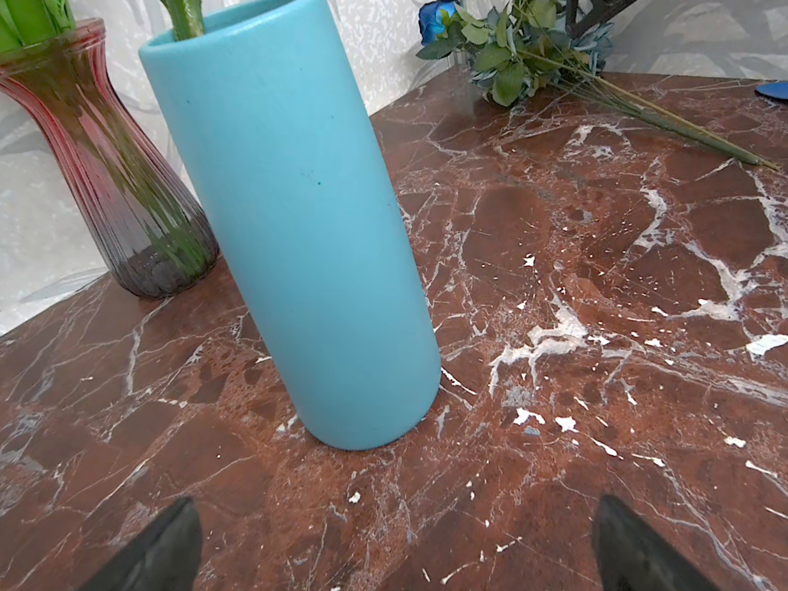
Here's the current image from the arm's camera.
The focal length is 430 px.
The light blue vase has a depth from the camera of 14.7 cm.
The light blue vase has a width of 8.1 cm.
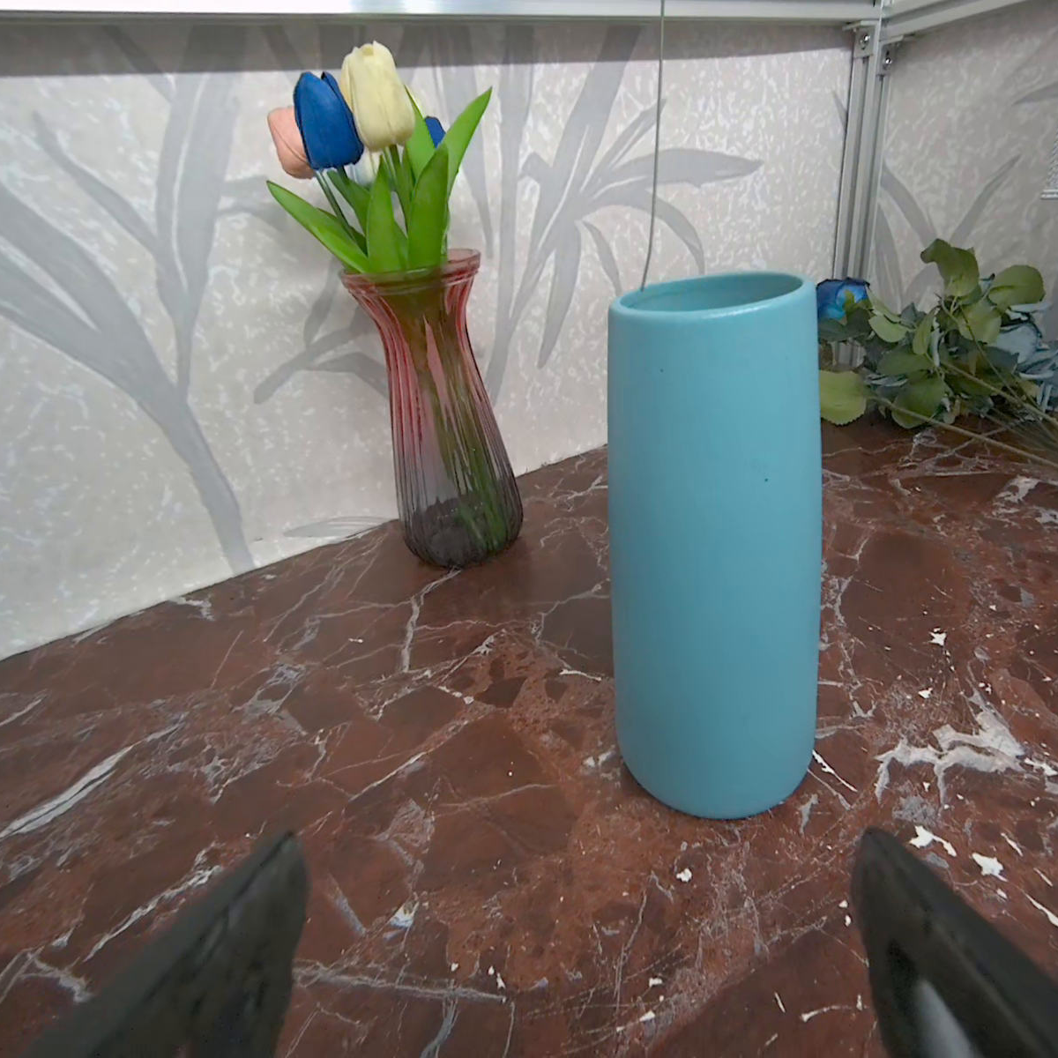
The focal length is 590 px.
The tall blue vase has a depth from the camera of 18.9 cm.
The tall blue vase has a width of 8.2 cm.
